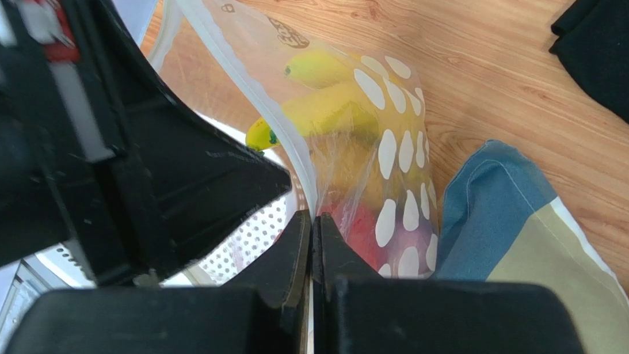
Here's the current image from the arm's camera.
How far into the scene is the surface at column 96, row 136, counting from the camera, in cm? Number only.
10.4
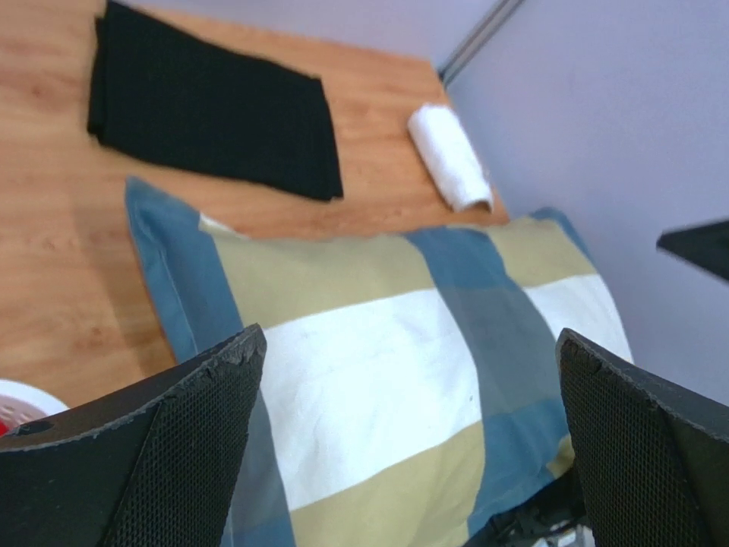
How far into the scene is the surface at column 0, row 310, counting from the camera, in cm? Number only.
44.7
